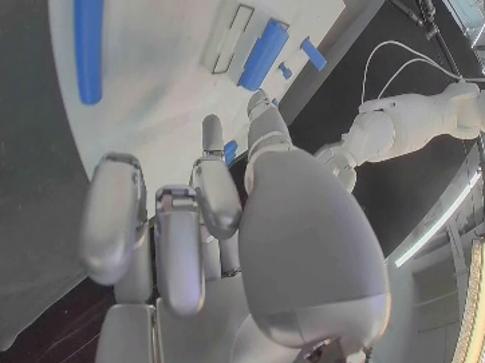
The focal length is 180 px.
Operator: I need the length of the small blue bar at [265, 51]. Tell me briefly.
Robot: 6.2 cm, roughly.
